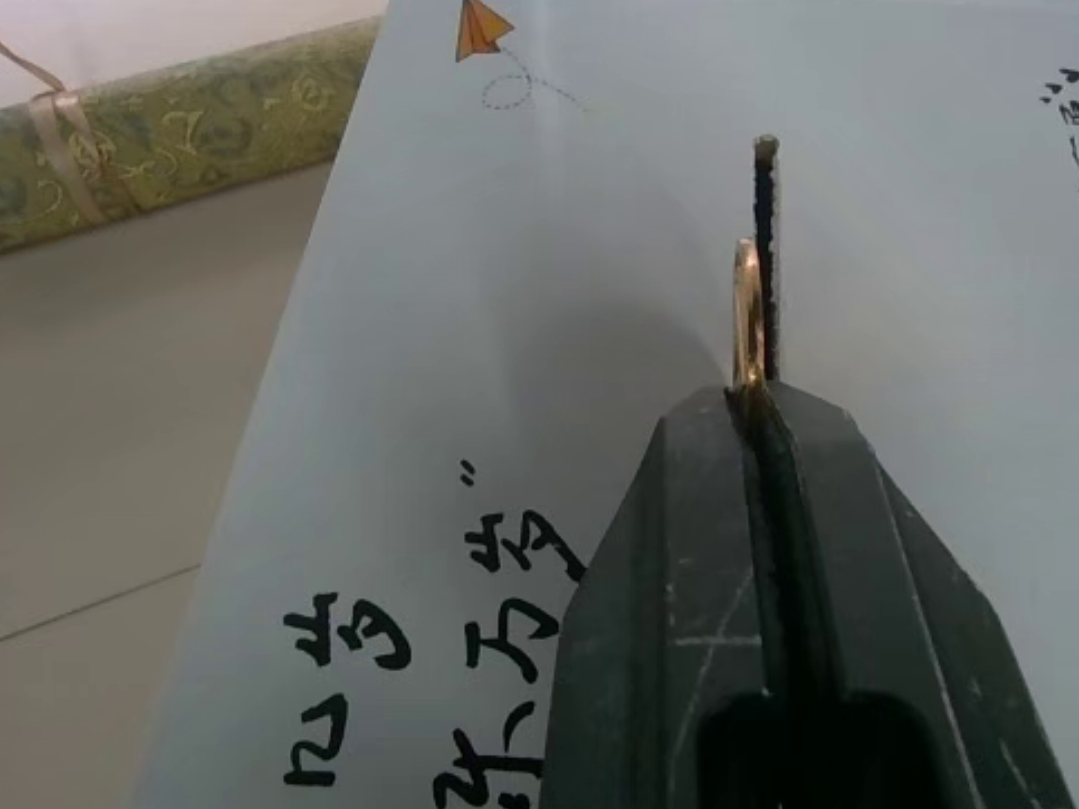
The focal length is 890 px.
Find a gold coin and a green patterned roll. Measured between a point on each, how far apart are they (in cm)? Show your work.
Gold coin: at (745, 305), depth ≈ 11.1 cm
Green patterned roll: at (150, 162), depth ≈ 29.0 cm
Gap in the image plane ≈ 19.1 cm
Depth gap = 29.0 - 11.1 = 17.9 cm
Straight-line distance = √(gap in the image plane² + depth gap²) = √(19.1² + 17.9²) = 26.2 cm
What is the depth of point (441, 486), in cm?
10.8
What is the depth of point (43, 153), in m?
0.28
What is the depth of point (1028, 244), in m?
0.14
